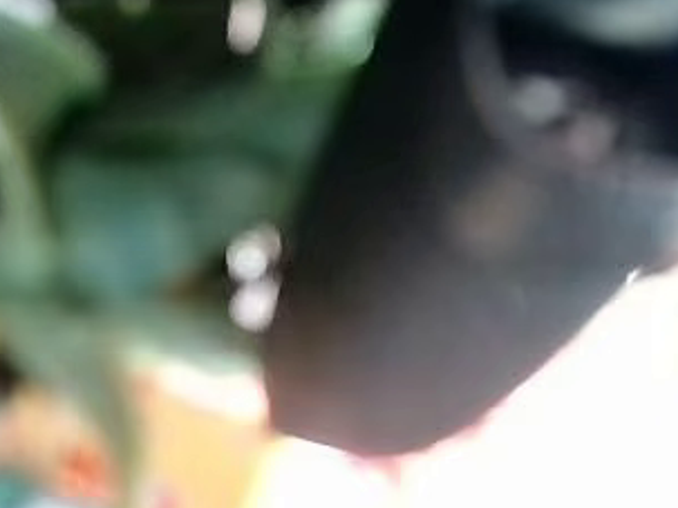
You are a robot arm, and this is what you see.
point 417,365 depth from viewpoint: 73 millimetres
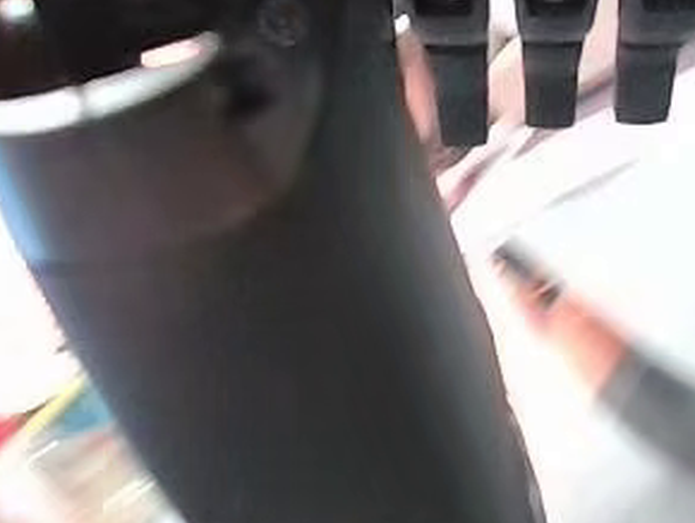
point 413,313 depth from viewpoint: 95 millimetres
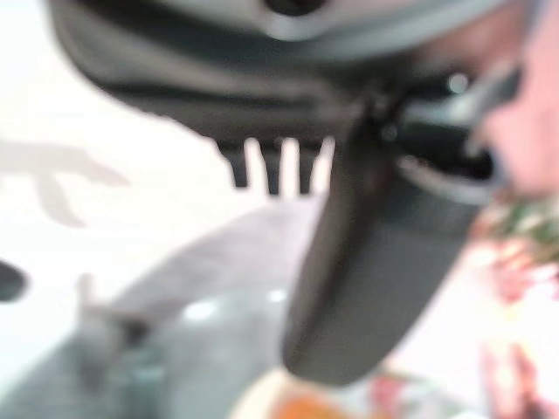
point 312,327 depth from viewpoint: 88 millimetres
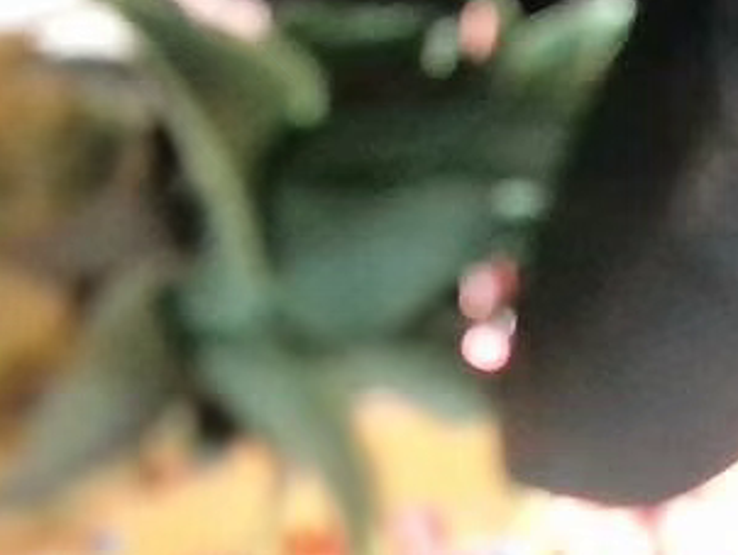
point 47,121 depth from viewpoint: 104 millimetres
